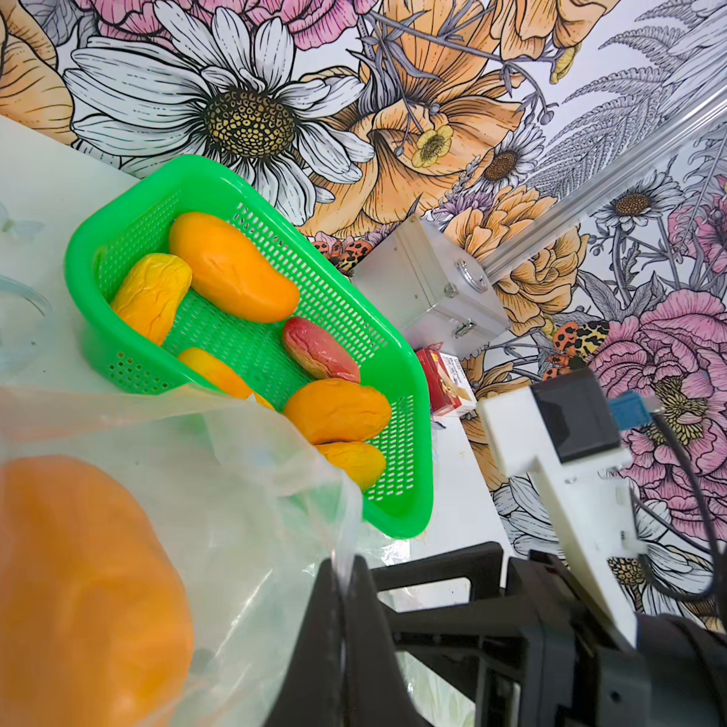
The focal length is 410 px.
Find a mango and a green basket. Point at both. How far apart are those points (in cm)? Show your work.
Mango: pixel (240, 283), depth ≈ 42.9 cm
Green basket: pixel (192, 185), depth ≈ 40.6 cm
Difference across the image ≈ 9.7 cm
Depth difference = 42.9 - 40.6 = 2.3 cm
Total distance = sqrt(difference across the image^2 + depth difference^2) = sqrt(9.7^2 + 2.3^2) = 10.0 cm
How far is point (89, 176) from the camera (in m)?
0.426
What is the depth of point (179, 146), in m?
0.469
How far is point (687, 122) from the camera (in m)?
0.667
